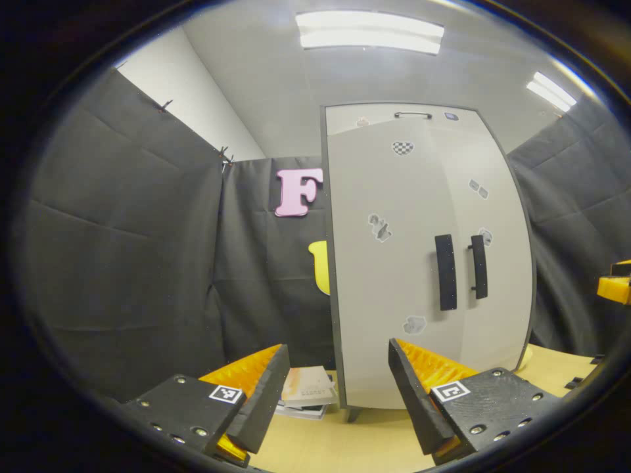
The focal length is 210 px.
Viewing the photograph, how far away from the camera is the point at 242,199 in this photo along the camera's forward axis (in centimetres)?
116.3

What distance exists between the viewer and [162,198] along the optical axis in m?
0.738

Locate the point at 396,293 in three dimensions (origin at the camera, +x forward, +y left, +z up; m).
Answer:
(0.385, -0.160, -0.132)

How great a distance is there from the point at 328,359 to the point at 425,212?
3.034 ft

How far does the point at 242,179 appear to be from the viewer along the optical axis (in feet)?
3.938

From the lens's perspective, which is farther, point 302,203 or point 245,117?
point 245,117

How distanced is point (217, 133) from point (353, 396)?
2.418 metres

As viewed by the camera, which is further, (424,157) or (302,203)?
(302,203)

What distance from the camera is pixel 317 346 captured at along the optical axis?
3.002 feet

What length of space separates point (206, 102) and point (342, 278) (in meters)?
2.267

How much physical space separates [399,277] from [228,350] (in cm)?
105.1

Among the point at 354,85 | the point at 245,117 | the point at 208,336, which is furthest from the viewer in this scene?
the point at 245,117

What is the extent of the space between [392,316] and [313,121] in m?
2.833

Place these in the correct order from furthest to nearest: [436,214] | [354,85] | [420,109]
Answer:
1. [354,85]
2. [420,109]
3. [436,214]

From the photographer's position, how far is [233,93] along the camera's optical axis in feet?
5.942

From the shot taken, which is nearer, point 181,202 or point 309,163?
point 181,202

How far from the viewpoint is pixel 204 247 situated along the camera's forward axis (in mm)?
982

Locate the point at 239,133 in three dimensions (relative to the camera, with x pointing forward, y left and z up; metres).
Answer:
(2.224, 0.976, 1.455)

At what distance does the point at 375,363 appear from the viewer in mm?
366

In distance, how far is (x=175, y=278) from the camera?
754 millimetres

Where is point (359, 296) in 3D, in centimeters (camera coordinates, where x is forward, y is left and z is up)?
(41.3, -9.1, -14.2)

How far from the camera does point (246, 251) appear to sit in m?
1.073

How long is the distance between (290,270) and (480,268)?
0.856 m
